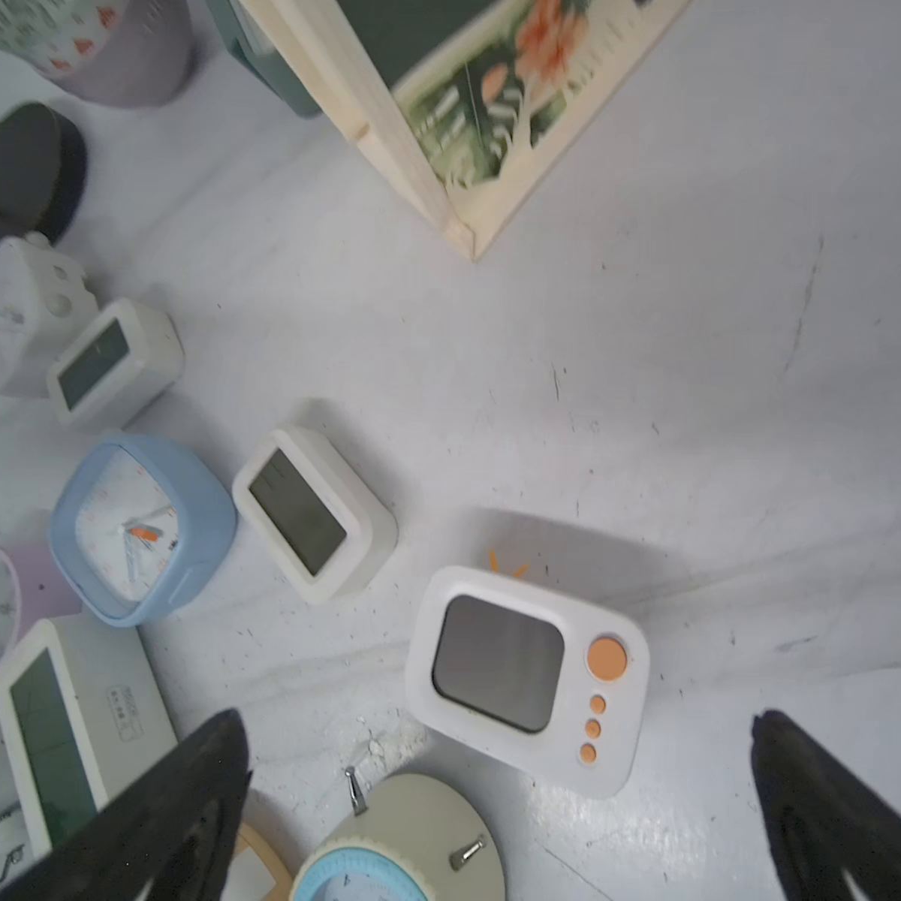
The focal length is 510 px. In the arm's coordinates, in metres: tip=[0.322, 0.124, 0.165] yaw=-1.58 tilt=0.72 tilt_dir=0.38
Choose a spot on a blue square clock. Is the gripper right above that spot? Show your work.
Blue square clock: at (143, 528)
Where the gripper would land: (594, 642)
Gap right in the image ≈ -0.257 m
Gap up in the image ≈ 0.045 m
Image right, in the arm's axes = (cos(yaw), sin(yaw)) = (cos(-1.58), sin(-1.58)) = (-0.009, -1.000)
Image up, in the arm's axes = (-sin(yaw), cos(yaw)) = (1.000, -0.009)
Move = gap right · image right + gap up · image up = -0.257 · (-0.009, -1.000) + 0.045 · (1.000, -0.009) = (0.047, 0.257) m
New position = tip + move = (0.322, 0.124) + (0.047, 0.257) = (0.369, 0.381) m
Length of the move = √(0.047² + 0.257²) = 0.261 m
Lined up (within 0.02 m)? 0.261 ≥ 0.02, so no
